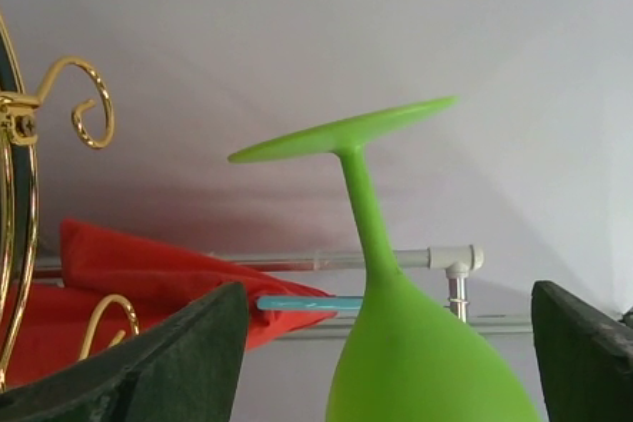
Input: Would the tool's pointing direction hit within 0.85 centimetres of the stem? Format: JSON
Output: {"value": false}
